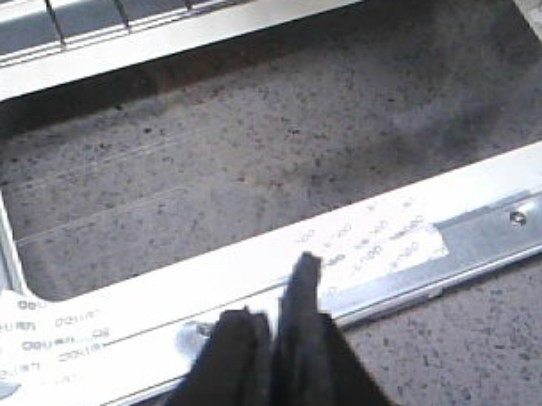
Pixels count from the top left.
State how much farther from the camera the surface at (x=430, y=72) is than the surface at (x=307, y=235). Reply in plain English.
=> The range offset of the surface at (x=430, y=72) beyond the surface at (x=307, y=235) is 82 millimetres.
I want to know how far the surface at (x=93, y=287) is from the camera. Reply in plain English.
=> Along the camera's viewing axis, the surface at (x=93, y=287) is 333 millimetres out.
In three-dimensional space, how far apart are the surface at (x=307, y=235) and the surface at (x=505, y=317)? Reply in plain English.
=> The Euclidean distance from the surface at (x=307, y=235) to the surface at (x=505, y=317) measures 85 millimetres.
Work out how far the surface at (x=526, y=212) is from the camera's viewpoint. Reply in plain English.
=> From where the picture was taken, the surface at (x=526, y=212) is about 314 millimetres away.
Distance of the surface at (x=359, y=113) from the lens? Reply in plain English.
=> By my estimate, the surface at (x=359, y=113) is 378 millimetres from the camera.
